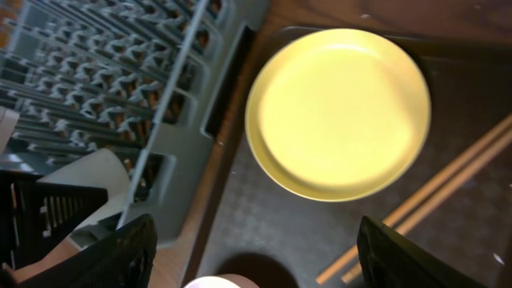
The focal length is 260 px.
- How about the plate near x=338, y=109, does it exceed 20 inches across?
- No
